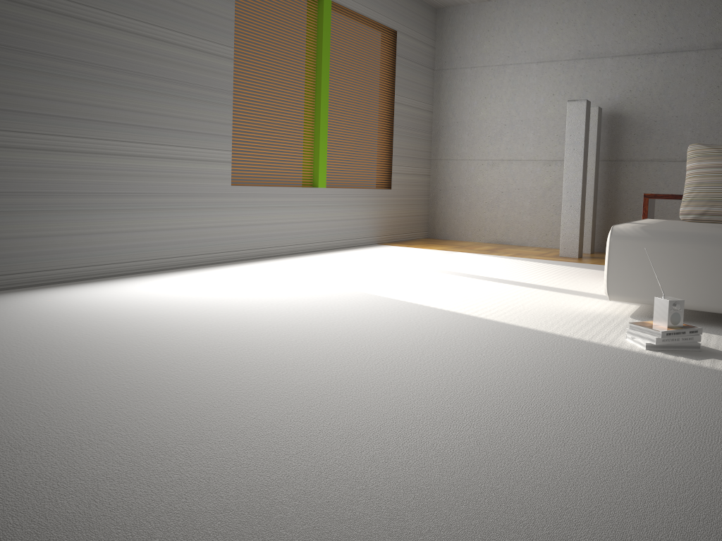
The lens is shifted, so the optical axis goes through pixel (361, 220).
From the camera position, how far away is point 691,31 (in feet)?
22.6

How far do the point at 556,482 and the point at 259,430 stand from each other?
81cm

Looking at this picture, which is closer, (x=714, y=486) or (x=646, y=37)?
(x=714, y=486)

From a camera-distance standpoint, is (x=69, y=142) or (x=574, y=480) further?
(x=69, y=142)

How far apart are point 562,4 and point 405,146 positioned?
2559 mm

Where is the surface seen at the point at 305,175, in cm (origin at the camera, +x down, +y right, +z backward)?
(-47, -56, -635)

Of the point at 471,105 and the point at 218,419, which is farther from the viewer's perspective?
the point at 471,105

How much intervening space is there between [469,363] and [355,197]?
181 inches

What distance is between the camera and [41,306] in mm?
3364

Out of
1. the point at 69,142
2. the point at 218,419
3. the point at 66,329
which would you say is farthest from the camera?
the point at 69,142

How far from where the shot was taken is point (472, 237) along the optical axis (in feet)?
27.3

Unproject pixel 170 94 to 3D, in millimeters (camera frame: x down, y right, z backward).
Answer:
(-965, -1447, -4746)

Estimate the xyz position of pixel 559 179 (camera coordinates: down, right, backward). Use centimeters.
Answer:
(-51, 245, -768)

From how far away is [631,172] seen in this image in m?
7.24

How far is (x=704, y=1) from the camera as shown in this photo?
680 centimetres

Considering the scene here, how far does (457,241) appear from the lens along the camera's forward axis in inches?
323

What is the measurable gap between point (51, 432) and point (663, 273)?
3099 mm

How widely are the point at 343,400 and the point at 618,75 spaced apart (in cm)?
648

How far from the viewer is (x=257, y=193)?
5.64 metres

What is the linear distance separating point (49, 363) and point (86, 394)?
1.40 feet

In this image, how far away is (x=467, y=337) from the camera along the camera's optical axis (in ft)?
9.78

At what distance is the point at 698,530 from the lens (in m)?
1.33

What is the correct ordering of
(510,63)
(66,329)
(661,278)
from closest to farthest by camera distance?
1. (66,329)
2. (661,278)
3. (510,63)
